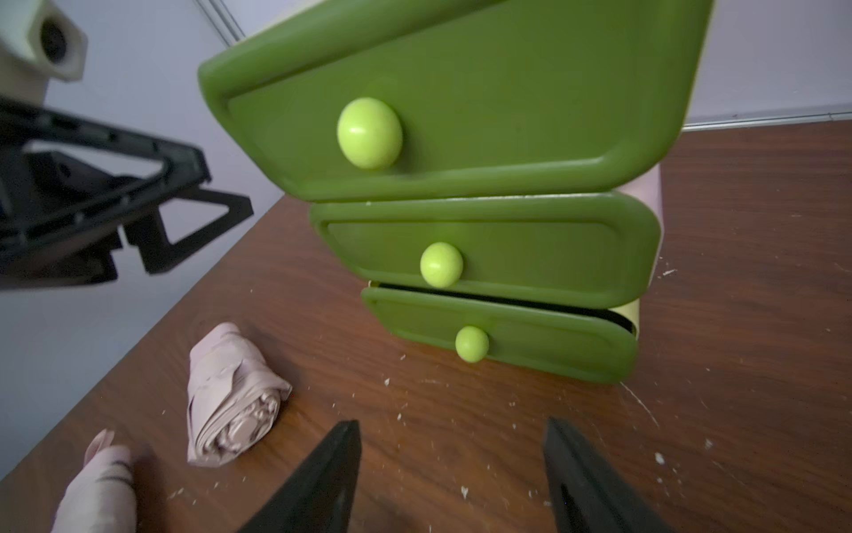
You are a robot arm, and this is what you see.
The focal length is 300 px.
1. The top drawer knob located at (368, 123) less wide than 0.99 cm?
No
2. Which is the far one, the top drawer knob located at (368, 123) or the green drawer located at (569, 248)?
green drawer
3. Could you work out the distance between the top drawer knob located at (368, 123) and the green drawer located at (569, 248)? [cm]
9.9
